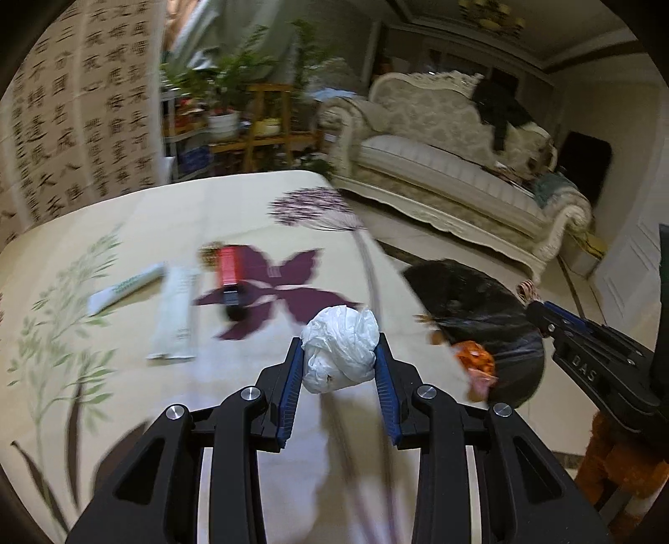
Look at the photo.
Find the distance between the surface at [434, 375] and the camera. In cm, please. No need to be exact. The distance between the lens and the surface at [434, 375] is 17 centimeters.
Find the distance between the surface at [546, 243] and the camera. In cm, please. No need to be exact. The distance between the lens and the surface at [546, 243] is 119 centimeters.
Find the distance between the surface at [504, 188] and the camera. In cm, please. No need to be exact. The distance between the lens and the surface at [504, 188] is 120 centimeters.
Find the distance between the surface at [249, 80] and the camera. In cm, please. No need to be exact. The distance between the lens and the surface at [249, 80] is 104 centimeters.
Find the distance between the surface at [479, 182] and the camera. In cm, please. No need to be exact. The distance between the lens and the surface at [479, 182] is 123 centimeters.
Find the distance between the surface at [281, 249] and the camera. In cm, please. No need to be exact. The distance between the lens and the surface at [281, 249] is 25 centimeters.
